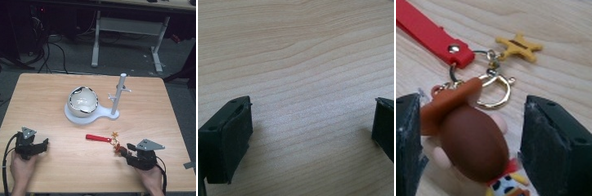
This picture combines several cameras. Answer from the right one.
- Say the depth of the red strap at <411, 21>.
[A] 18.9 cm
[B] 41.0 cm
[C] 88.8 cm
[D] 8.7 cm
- A
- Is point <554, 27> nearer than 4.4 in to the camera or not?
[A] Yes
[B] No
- B
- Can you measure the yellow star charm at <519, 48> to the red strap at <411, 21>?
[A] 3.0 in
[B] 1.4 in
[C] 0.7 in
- A
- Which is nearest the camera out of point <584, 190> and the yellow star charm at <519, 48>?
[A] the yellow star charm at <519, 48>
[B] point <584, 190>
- B
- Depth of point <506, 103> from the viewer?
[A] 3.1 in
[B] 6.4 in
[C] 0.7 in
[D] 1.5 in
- B
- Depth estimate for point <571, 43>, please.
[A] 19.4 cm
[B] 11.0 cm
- A
